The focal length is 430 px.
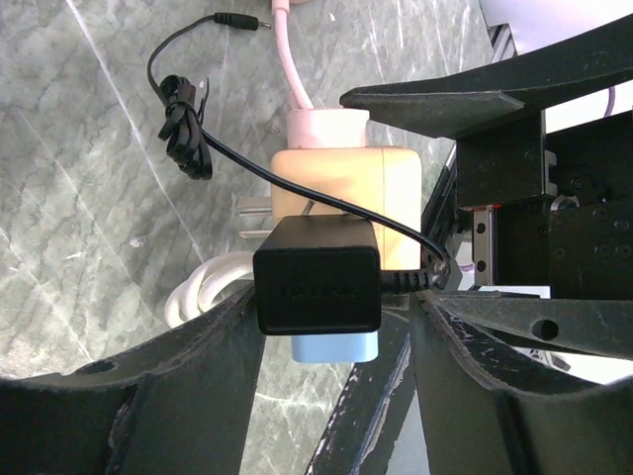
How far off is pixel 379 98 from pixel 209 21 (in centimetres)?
13.7

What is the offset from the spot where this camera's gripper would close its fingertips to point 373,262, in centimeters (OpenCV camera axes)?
(0.8, -1.1, -3.3)

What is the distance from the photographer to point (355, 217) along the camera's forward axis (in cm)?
15.5

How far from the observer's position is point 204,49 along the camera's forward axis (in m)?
0.26

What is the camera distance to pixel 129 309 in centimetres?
23.5

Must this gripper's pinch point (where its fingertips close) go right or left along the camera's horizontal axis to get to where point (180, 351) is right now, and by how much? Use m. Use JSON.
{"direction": "left", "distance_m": 0.035}

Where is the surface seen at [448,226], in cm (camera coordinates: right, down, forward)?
(15.0, -1.3, 47.2)

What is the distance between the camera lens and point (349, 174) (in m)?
0.16

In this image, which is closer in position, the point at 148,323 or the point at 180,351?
the point at 180,351

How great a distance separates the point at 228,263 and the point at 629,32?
188mm

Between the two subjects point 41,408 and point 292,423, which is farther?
point 292,423

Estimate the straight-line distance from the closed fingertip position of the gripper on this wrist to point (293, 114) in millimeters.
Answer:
71

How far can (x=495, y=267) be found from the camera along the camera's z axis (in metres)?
0.21

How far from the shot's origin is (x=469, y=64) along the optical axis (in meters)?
0.51

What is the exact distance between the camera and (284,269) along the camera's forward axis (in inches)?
4.62

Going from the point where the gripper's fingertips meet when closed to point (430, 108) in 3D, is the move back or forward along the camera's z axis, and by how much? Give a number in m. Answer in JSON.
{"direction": "forward", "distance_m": 0.034}

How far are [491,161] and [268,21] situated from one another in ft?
0.58

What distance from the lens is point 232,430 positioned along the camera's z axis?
0.11m

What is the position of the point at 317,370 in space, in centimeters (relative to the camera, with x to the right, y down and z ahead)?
(0.2, 10.8, 34.7)

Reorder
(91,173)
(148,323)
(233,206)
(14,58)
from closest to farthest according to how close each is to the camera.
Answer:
(14,58), (91,173), (148,323), (233,206)

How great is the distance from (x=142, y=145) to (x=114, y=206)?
0.04m

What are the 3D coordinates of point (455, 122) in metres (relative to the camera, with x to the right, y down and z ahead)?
(0.066, -0.055, 0.198)

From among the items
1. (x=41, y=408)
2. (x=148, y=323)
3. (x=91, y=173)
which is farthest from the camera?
(x=148, y=323)

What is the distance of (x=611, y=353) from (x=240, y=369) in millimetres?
127

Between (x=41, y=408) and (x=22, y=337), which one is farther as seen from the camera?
(x=22, y=337)

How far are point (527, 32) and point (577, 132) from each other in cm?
49.3

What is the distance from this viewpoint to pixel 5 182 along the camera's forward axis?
0.19 meters
